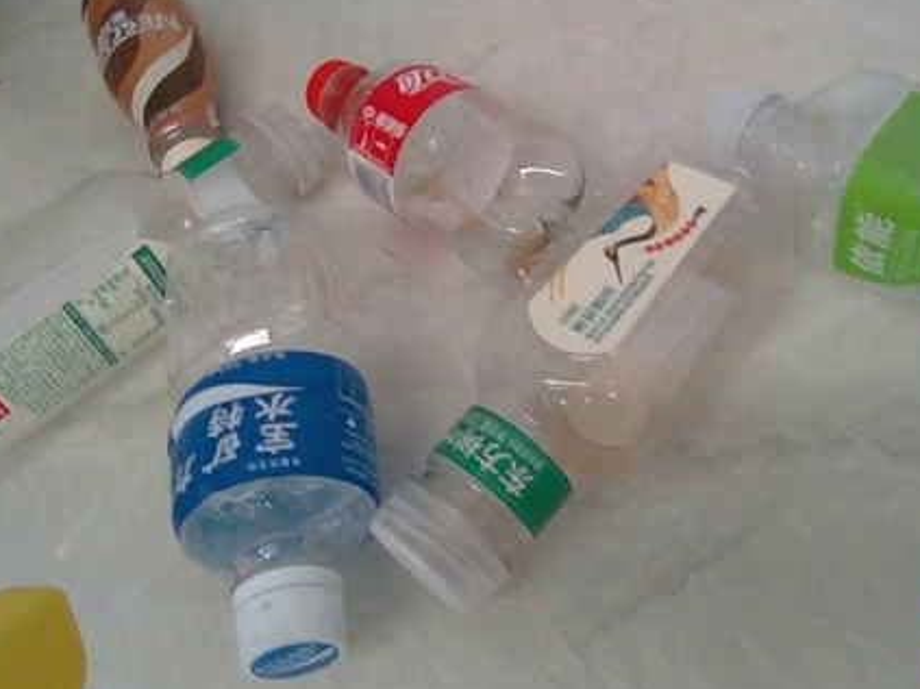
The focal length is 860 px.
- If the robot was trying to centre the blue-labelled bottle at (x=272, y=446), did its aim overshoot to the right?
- yes
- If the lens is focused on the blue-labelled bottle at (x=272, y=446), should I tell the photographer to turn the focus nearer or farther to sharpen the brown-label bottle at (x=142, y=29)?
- farther
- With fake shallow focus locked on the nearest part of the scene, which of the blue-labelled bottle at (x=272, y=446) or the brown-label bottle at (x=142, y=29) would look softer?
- the brown-label bottle
